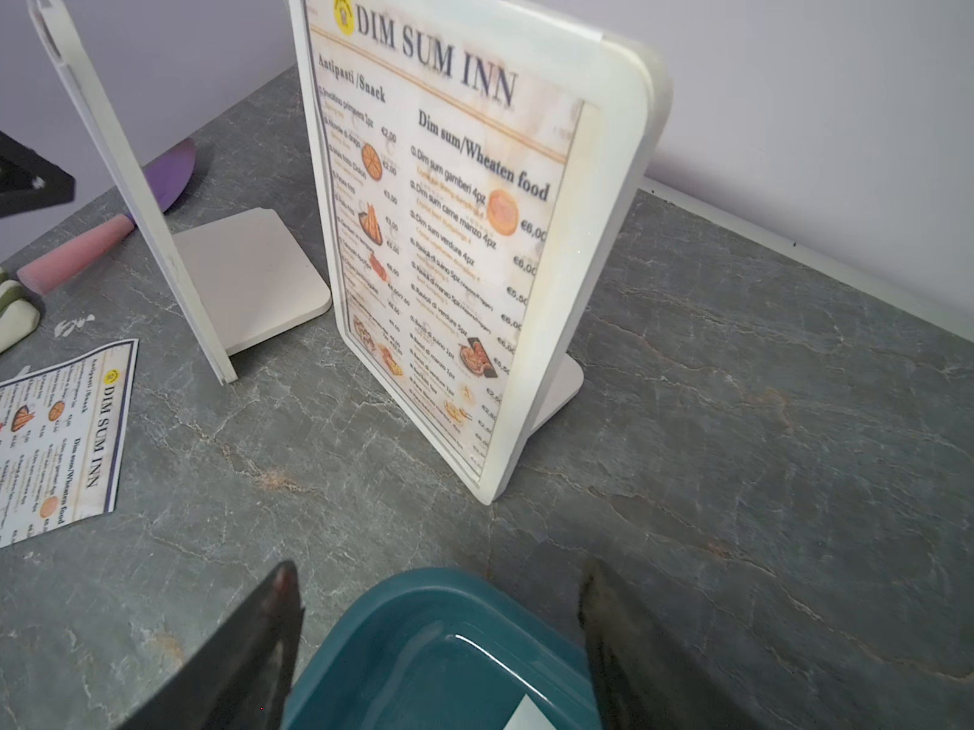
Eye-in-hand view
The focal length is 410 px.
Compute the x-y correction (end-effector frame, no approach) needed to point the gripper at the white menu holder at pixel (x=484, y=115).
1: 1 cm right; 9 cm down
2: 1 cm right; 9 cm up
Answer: 2
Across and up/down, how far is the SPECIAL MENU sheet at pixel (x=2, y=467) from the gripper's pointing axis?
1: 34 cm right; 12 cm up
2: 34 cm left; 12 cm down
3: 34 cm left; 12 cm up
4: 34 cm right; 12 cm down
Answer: 2
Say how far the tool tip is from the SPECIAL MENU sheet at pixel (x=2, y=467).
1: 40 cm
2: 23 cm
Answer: 1
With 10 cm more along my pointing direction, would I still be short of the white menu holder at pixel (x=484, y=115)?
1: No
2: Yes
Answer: 1
